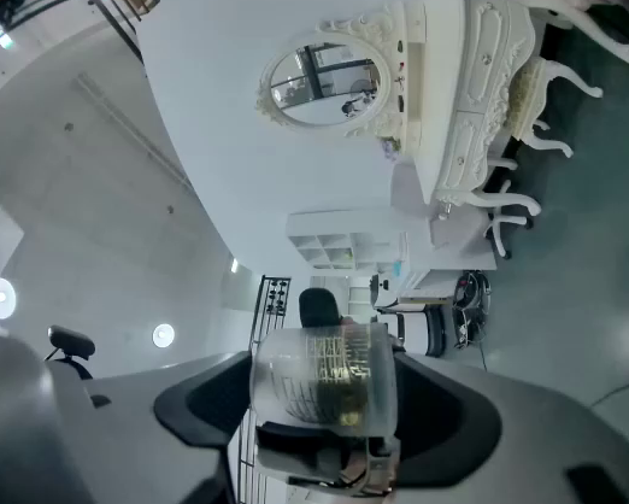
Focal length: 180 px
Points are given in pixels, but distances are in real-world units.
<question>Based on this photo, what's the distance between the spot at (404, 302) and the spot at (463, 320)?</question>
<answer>About 109 centimetres.</answer>
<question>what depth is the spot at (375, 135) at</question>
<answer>About 108 centimetres.</answer>
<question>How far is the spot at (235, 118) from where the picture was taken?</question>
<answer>About 115 centimetres.</answer>
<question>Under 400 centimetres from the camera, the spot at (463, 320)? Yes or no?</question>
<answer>Yes.</answer>
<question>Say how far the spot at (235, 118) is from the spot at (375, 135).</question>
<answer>About 101 centimetres.</answer>
